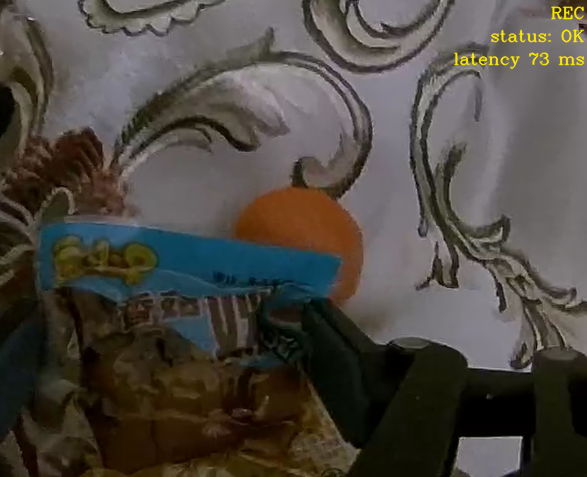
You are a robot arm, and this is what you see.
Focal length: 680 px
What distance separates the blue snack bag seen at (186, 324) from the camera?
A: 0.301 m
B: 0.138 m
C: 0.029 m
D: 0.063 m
B
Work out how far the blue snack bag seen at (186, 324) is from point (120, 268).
0.018 m
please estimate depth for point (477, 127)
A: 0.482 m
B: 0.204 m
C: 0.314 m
B
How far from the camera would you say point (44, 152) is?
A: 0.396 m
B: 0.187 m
B
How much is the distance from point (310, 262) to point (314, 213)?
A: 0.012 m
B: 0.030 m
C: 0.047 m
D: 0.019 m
B
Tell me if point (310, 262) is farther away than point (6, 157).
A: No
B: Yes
A
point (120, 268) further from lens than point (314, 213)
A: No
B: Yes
A
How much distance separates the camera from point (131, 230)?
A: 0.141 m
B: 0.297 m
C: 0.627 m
A
